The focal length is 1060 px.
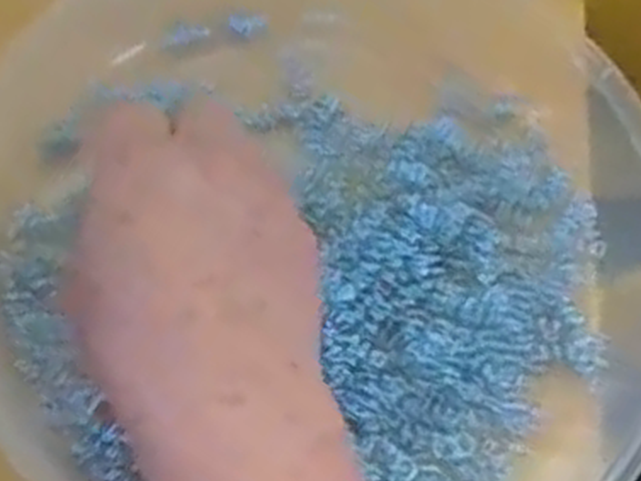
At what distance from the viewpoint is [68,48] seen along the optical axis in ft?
1.20

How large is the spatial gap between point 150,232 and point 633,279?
180mm

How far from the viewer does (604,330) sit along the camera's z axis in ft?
1.23

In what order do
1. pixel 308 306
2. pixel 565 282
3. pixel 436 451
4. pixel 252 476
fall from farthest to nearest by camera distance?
pixel 565 282
pixel 436 451
pixel 308 306
pixel 252 476

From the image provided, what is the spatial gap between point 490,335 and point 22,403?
6.15 inches

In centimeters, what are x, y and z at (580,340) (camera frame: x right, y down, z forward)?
(8.8, 3.4, 37.1)

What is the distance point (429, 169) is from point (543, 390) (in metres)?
0.09

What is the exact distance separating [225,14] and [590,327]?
0.571 ft

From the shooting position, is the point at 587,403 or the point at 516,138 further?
the point at 516,138

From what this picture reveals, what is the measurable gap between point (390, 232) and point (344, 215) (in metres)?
0.02

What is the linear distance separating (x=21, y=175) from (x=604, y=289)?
0.21 metres

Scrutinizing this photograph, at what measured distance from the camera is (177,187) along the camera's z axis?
10.99 inches

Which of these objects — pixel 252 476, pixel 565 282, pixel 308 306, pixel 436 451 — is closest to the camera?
pixel 252 476

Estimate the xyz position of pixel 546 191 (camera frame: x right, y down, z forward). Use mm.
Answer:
(81, -17, 398)

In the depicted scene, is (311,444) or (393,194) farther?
(393,194)

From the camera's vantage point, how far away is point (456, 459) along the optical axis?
34.0 centimetres

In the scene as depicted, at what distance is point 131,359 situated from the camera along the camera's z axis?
277 millimetres

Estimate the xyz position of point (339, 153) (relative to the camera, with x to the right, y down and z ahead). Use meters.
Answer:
(0.006, -0.031, 0.386)

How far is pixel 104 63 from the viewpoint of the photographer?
38.1 centimetres

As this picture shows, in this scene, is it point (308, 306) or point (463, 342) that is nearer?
point (308, 306)

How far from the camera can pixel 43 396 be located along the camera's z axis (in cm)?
33.8

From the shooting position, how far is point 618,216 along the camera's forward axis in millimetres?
388

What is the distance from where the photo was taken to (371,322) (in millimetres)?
357
